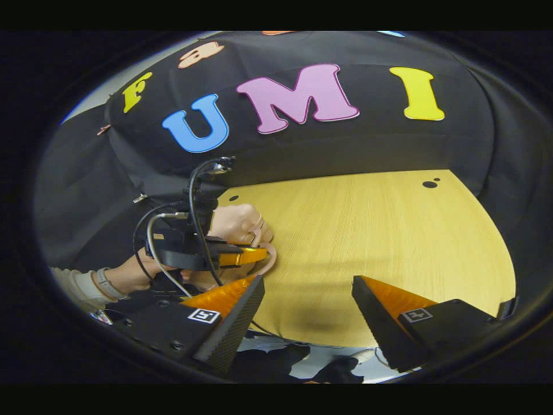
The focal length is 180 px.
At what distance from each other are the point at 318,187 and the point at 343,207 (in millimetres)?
175

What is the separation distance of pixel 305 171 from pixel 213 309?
0.72m

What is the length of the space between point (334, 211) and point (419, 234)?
10.66 inches

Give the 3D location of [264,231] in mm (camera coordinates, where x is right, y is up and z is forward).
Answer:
(-32, -73, 465)

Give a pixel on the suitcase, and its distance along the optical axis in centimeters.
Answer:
(238,225), 39.0 centimeters

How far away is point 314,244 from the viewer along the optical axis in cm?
43.4

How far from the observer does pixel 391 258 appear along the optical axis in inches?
12.02

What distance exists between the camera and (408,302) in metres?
0.07

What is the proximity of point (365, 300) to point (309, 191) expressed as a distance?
579 millimetres

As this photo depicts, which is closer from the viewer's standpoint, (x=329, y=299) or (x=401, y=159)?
(x=329, y=299)

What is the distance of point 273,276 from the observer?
0.39 metres

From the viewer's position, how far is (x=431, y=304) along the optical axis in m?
0.06

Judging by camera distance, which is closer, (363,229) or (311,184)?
(363,229)

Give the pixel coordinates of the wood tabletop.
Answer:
[383,230]

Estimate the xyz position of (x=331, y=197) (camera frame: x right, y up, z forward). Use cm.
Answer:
(18.8, 4.1, 58.3)

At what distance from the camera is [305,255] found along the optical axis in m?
0.42

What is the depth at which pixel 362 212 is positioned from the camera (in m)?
0.47

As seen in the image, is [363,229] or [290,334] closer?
[290,334]

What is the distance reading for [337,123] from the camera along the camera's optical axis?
52.5 cm
